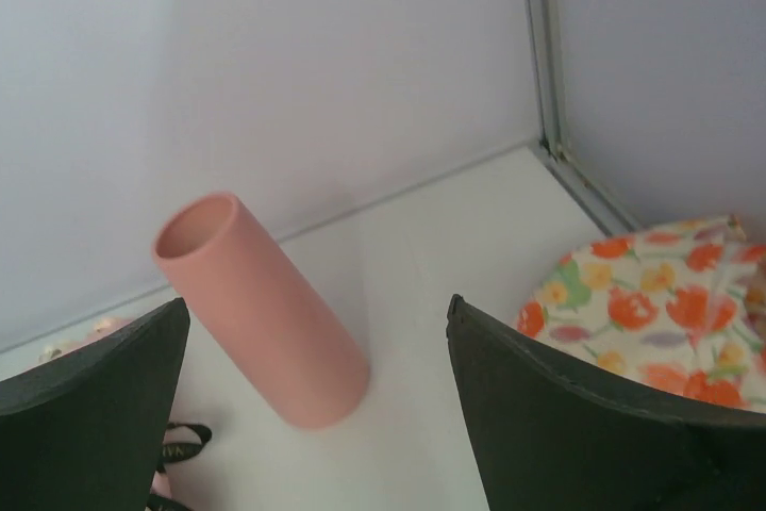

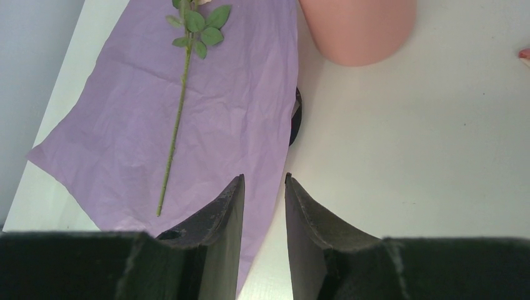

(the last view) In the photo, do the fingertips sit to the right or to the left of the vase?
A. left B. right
A.
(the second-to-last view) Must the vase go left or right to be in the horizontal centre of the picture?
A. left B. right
B.
